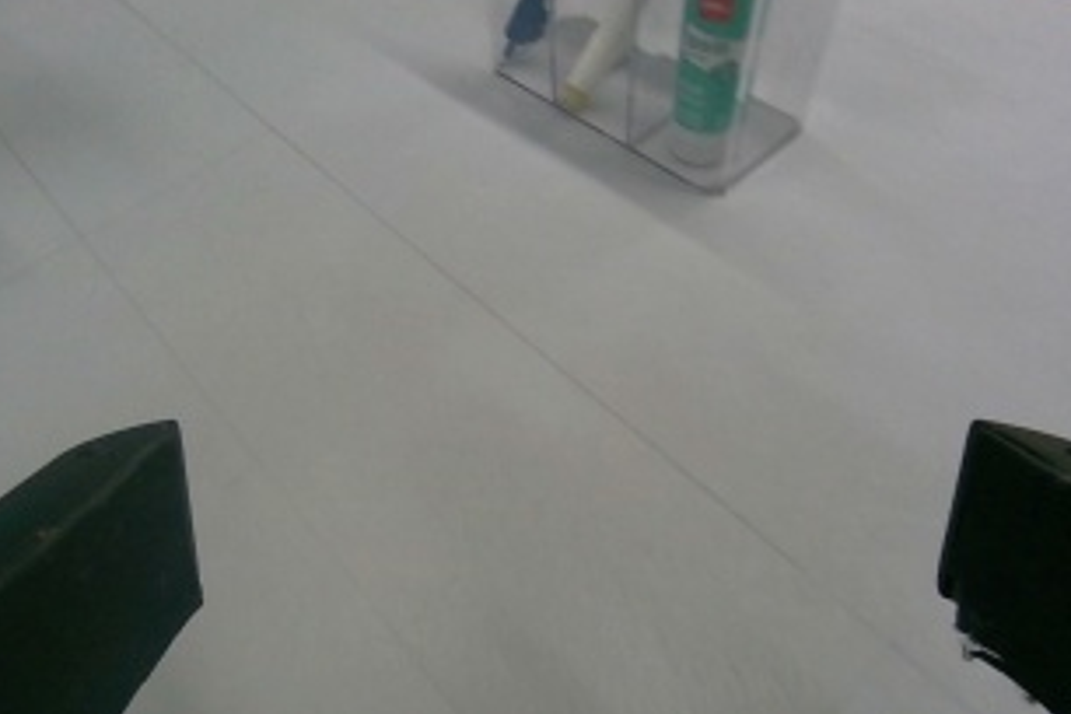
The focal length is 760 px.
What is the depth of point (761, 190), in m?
0.285
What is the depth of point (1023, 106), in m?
0.297
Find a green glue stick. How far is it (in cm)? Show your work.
Pixel: (701, 75)
Opposite edges: (682, 67), (744, 77)
Span in pixels = √((744 − 682)² + (77 − 67)²) = 63 px
Physical span ≈ 2.1 cm
Depth = focal length × physical span / span in pixels = 760 × 2.1 / 63 = 25.3 cm
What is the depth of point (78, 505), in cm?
7.0
